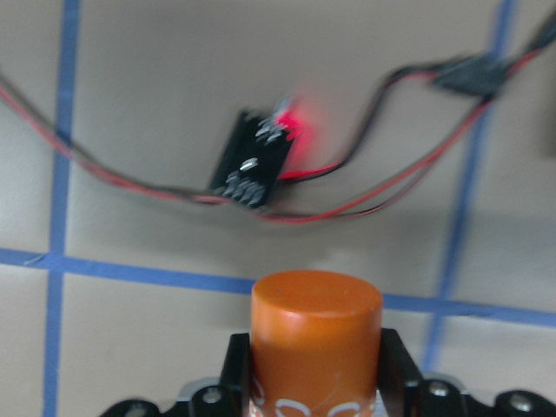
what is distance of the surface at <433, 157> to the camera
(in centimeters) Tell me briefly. It's about 23.7 cm away.
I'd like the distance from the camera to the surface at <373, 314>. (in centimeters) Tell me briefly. 13.2 cm or so.
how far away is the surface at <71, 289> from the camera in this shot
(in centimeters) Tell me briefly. Roughly 25.2 cm from the viewpoint.
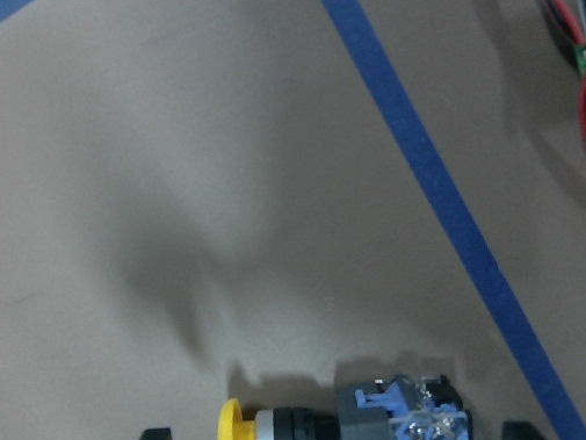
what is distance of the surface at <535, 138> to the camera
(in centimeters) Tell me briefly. It's about 17.4 cm away.
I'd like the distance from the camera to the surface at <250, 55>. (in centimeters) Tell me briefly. 17.5 cm or so.
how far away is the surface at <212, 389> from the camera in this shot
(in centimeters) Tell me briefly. Roughly 19.1 cm from the viewpoint.
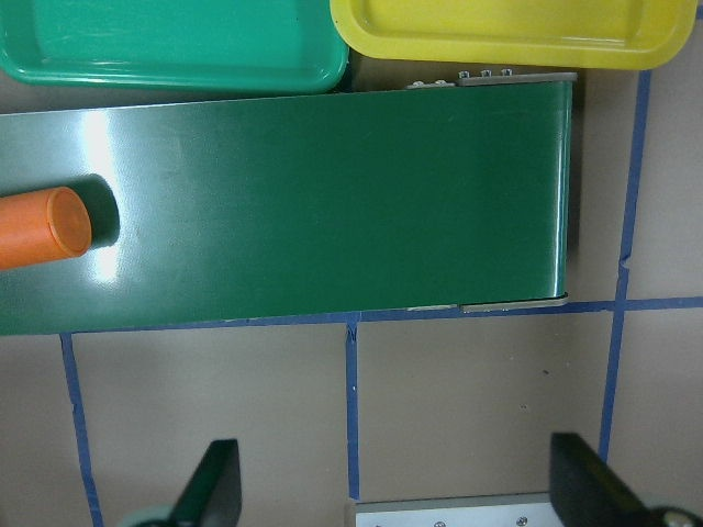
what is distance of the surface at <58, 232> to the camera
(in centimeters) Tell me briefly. It's about 31.6 cm away.
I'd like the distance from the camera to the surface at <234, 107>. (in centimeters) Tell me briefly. 33.1 cm or so.
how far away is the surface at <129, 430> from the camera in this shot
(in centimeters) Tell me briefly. Roughly 46.0 cm from the viewpoint.
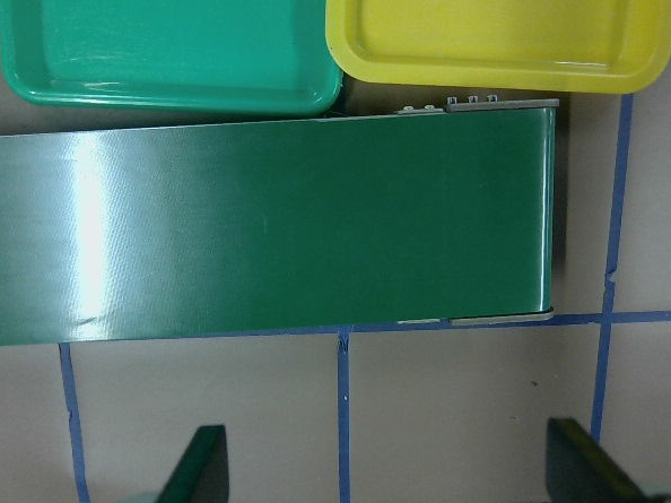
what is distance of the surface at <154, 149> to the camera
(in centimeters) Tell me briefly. It's about 36.1 cm away.
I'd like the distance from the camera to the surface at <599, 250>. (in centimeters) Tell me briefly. 45.3 cm or so.
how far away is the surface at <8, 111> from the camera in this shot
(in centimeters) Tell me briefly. Roughly 41.8 cm from the viewpoint.
